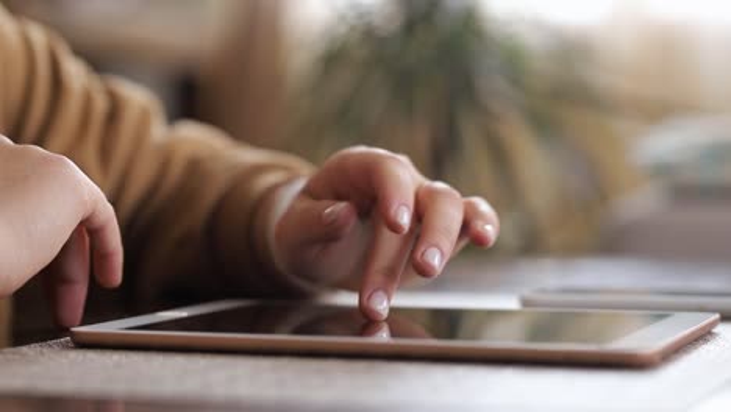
> Tell me how long the tablet at (410, 333) is, end to end. (in inches)
9.3 inches
> Need depth of the tablet at (410, 333) from the camera. (in inches)
28.1 inches
